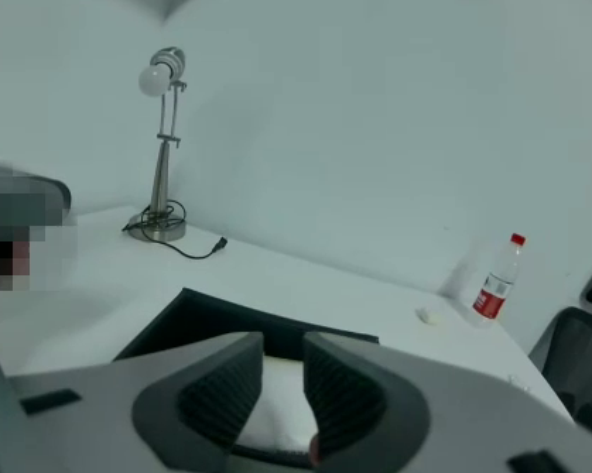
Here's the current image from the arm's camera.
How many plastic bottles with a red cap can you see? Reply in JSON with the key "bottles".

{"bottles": 1}

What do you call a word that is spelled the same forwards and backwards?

A word that reads the same in both directions is called a palindrome.

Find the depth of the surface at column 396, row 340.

~13.0 in.

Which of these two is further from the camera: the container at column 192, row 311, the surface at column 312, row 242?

The surface at column 312, row 242.

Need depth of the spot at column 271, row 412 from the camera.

~7.2 in.

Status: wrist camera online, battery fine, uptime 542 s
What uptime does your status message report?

The reported uptime is 542 s.

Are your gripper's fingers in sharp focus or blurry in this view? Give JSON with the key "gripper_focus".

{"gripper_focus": "blurry"}

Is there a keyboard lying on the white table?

No, there's no keyboard there.

